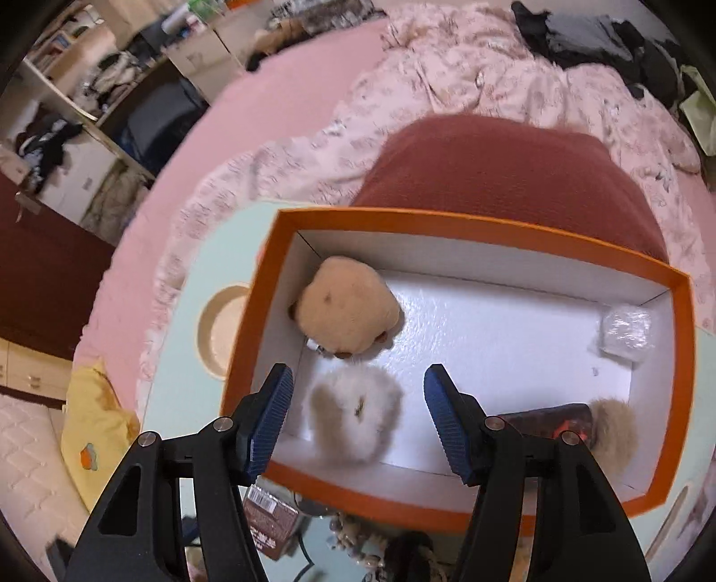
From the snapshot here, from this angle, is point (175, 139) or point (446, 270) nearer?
point (446, 270)

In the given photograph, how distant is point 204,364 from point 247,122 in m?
0.660

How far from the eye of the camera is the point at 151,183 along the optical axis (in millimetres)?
1299

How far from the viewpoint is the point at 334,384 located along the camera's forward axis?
17.0 cm

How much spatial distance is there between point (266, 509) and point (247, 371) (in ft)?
0.337

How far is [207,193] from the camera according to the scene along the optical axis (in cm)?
28.0

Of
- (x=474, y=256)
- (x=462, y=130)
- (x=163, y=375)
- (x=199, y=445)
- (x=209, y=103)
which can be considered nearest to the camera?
(x=199, y=445)

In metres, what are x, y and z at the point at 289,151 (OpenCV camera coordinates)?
(-0.089, -0.200, 0.324)

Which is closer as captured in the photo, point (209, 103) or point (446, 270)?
point (446, 270)

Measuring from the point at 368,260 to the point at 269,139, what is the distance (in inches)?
20.14

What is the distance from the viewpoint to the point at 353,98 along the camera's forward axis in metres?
0.460

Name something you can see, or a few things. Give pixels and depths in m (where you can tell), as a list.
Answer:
- clear packet (627, 331)
- tan pompom (613, 425)
- orange box (448, 224): 0.127 m
- tan plush (349, 305): 0.153 m
- white fluffy toy (354, 412): 0.161 m
- red cushion (492, 170): 0.166 m

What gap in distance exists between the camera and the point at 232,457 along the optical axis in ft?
0.215

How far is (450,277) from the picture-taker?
0.173 metres

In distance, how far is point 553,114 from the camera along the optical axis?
0.841ft

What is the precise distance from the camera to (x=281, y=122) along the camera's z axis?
53.0 cm

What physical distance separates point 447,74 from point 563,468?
0.554 meters

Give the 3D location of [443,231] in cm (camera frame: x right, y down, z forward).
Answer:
(4.4, -3.5, 13.3)
